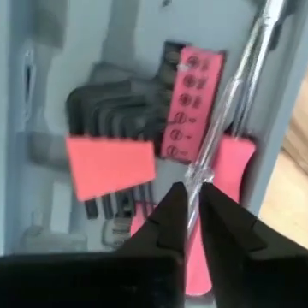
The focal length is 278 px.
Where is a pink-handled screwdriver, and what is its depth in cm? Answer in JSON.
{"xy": [233, 161], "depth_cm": 12.8}
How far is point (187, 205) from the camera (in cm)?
8.6
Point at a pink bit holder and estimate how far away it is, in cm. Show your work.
Position in the image: (188, 106)
Endpoints: (179, 161), (204, 49)
Apparent span = √((204 − 179)² + (161 − 49)²) = 115 px
Real span ≈ 5.2 cm
Distance from the camera = focal length × real span ÷ apparent span = 278 × 5.2 ÷ 115 = 12.6 cm
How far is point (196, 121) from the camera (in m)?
0.129
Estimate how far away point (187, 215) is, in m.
0.081
